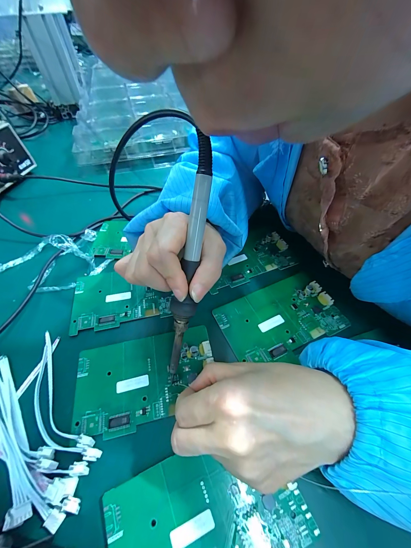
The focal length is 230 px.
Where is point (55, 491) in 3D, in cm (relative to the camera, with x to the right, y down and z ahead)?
(-10.3, 15.0, 15.4)

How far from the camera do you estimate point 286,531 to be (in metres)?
0.151

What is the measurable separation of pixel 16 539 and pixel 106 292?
205mm

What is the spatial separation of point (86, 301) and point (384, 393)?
288 millimetres

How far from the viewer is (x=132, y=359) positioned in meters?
0.229

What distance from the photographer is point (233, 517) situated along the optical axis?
0.156m

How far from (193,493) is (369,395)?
14.1cm

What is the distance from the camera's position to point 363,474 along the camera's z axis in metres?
0.131

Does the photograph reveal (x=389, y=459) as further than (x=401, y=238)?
No

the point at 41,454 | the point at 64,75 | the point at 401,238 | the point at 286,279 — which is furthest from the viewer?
the point at 64,75

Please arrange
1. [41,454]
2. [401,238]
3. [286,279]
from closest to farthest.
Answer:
[401,238] → [41,454] → [286,279]

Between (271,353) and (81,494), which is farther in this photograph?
(271,353)

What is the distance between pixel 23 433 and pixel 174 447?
14.6cm

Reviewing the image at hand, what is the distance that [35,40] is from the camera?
57.4 centimetres

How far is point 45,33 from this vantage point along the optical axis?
1.872 ft

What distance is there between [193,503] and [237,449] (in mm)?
79

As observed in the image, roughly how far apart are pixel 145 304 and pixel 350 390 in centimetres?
21.4

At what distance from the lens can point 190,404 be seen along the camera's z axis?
146mm

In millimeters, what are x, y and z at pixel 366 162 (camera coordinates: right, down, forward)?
(99, -69, 141)

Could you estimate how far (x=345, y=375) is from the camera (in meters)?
0.143

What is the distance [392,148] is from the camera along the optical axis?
0.128 meters

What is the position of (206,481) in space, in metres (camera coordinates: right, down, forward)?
(0.001, 0.155, 0.167)
